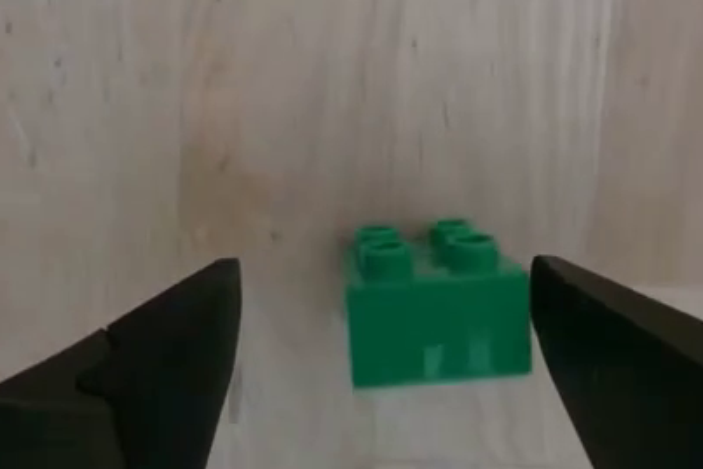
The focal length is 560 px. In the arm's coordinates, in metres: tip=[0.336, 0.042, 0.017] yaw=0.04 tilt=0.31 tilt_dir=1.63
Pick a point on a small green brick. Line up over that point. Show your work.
Small green brick: pixel (436, 292)
Going straight down, the gripper lands at: (383, 278)
Offset right in the picture ≈ 0.008 m
Offset up in the picture ≈ 0.001 m
Picture right, in the arm's axes = (cos(yaw), sin(yaw)) = (cos(0.04), sin(0.04)) = (0.999, 0.040)
Picture up, in the arm's axes = (-sin(yaw), cos(yaw)) = (-0.040, 0.999)
Move = offset right · picture right + offset up · picture up = 0.008 · (0.999, 0.040) + 0.001 · (-0.040, 0.999) = (0.008, 0.001) m
Target = tip + move = (0.336, 0.042) + (0.008, 0.001) = (0.344, 0.043) m
Distance to move = √(0.008² + 0.001²) = 0.008 m
Lined up before the move (within 0.02 m)? 0.008 < 0.02, so yes
